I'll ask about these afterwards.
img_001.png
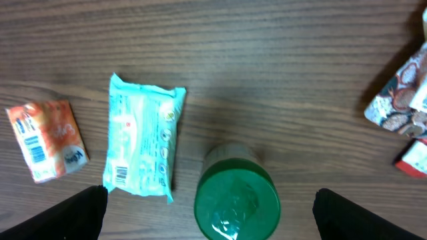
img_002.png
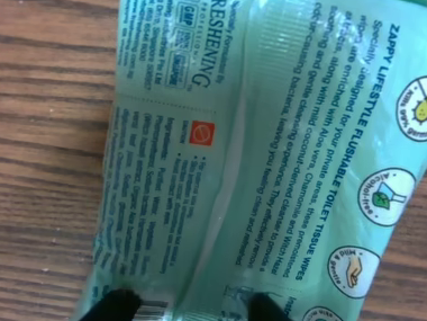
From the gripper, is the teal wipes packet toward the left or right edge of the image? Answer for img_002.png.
Right

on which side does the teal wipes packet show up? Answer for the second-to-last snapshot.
Left

